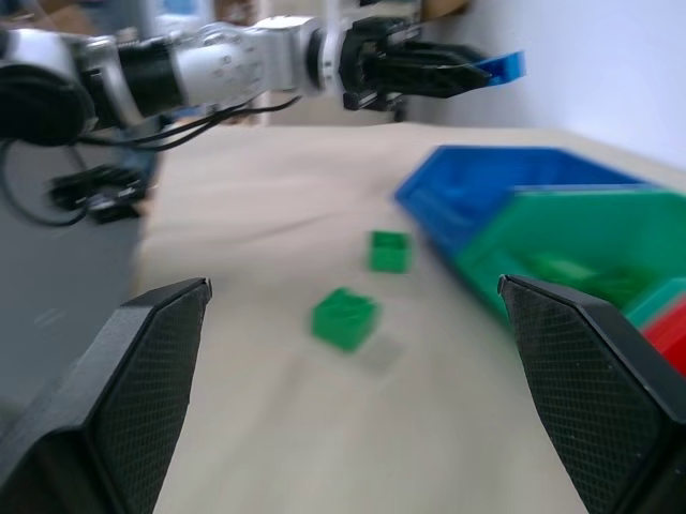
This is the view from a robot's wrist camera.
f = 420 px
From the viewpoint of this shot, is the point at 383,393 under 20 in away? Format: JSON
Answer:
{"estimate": true}
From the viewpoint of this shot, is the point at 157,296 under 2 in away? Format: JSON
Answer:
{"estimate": false}
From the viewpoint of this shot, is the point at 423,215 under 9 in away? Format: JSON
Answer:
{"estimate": false}
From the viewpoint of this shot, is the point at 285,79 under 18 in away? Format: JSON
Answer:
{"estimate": true}
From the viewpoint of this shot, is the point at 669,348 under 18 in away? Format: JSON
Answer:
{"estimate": true}
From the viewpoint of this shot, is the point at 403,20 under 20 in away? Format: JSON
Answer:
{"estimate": true}
